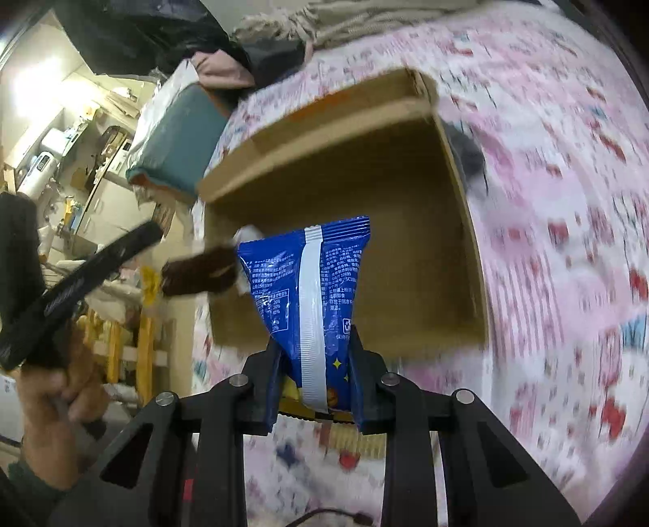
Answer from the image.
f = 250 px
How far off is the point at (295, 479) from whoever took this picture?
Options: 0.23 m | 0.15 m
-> 0.23 m
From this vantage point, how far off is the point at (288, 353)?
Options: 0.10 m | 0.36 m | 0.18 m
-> 0.10 m
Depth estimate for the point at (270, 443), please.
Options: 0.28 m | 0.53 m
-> 0.28 m
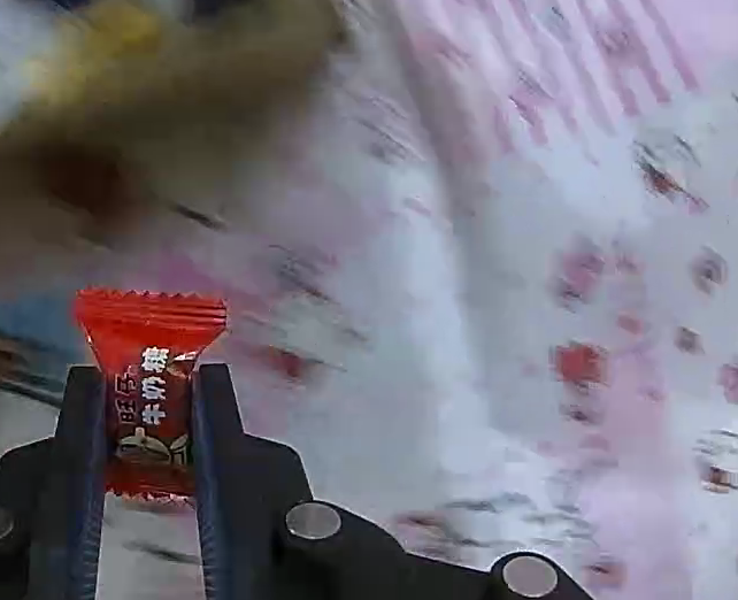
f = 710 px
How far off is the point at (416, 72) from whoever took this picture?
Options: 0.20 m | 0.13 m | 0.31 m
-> 0.20 m
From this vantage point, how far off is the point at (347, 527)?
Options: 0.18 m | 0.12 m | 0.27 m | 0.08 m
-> 0.08 m
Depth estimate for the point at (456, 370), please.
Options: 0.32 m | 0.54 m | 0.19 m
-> 0.19 m
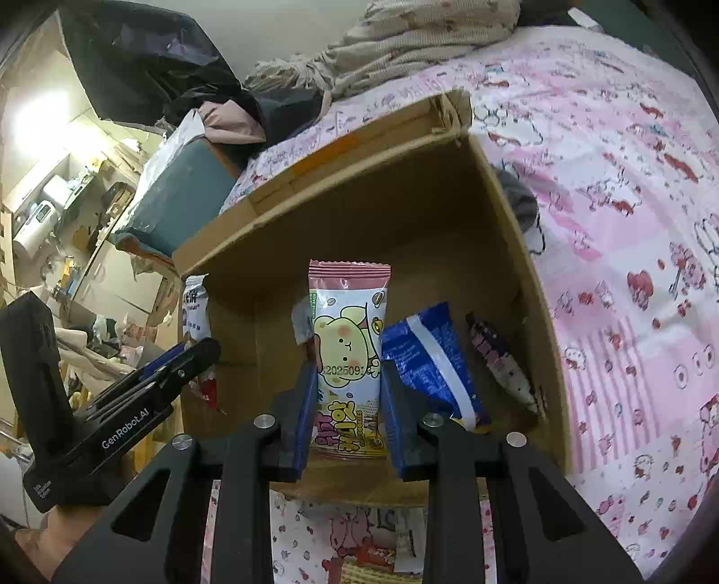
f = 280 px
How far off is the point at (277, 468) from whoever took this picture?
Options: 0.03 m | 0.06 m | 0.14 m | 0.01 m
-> 0.06 m
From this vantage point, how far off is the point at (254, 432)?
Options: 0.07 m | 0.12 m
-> 0.07 m
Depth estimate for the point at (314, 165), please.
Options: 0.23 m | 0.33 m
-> 0.33 m
